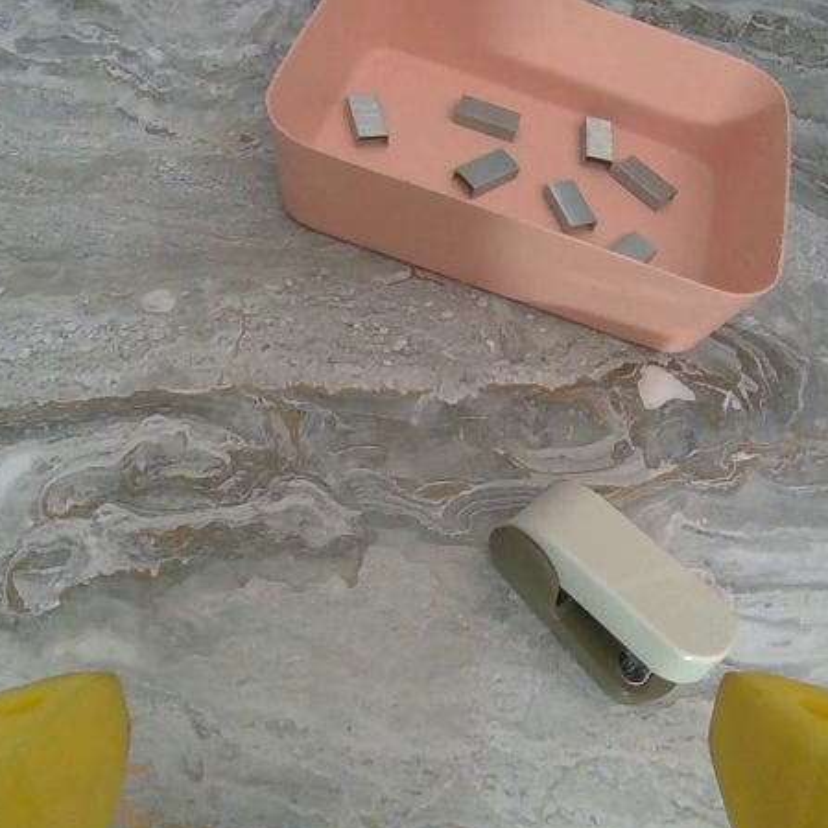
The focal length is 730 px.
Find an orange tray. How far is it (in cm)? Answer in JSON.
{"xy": [692, 109], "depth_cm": 31.0}
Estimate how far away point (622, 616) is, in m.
0.18
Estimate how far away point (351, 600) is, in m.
0.21
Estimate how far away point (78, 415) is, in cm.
22.1
